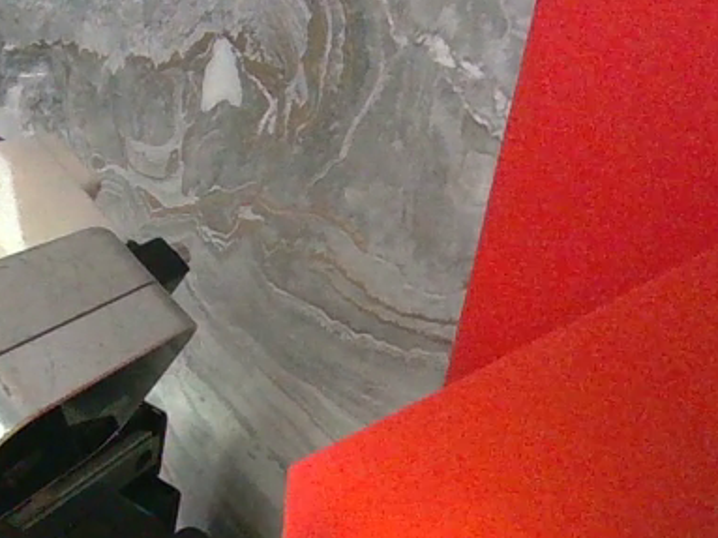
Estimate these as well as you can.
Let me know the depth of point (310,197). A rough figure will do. Looks like 15 centimetres.
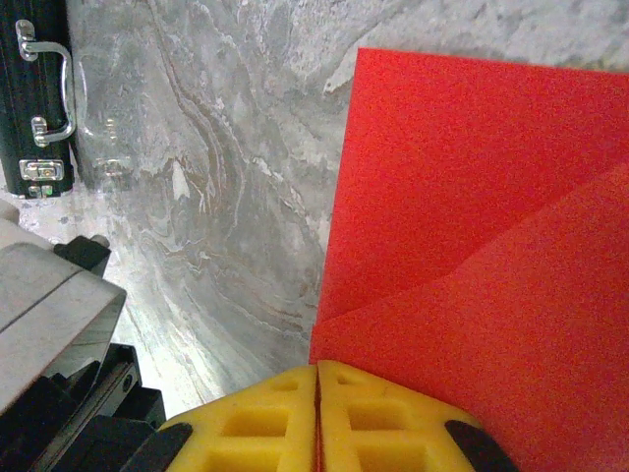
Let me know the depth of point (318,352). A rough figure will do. Looks like 9 centimetres.
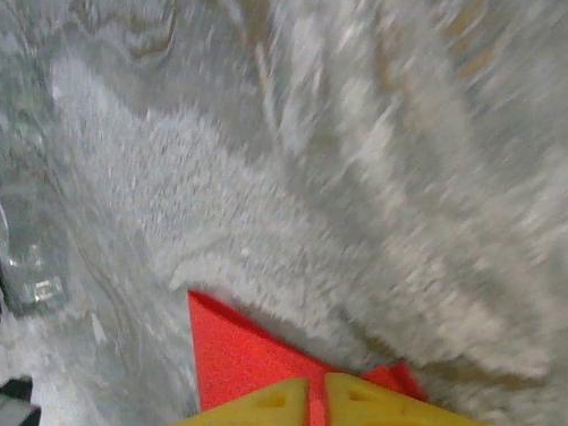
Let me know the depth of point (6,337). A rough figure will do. Looks like 61 centimetres.
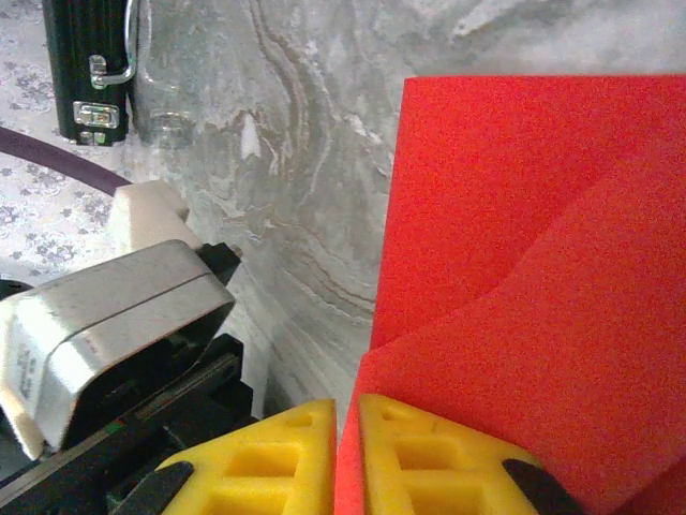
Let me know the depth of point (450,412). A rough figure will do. Looks like 8 centimetres.
